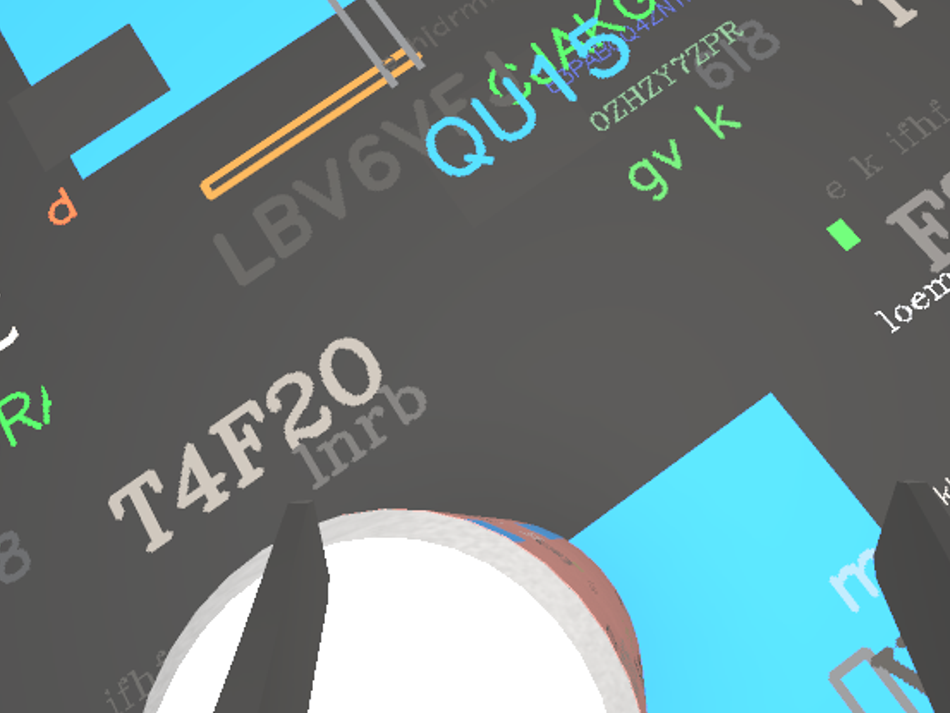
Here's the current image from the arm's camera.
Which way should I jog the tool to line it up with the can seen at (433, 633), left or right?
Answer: Left
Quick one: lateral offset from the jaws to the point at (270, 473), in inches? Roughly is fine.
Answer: Left 3 in
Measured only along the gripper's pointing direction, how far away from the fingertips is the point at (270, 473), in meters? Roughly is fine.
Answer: 0.11 m
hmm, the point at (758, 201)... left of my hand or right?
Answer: Right
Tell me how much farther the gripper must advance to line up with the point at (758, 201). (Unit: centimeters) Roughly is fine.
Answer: 15 cm
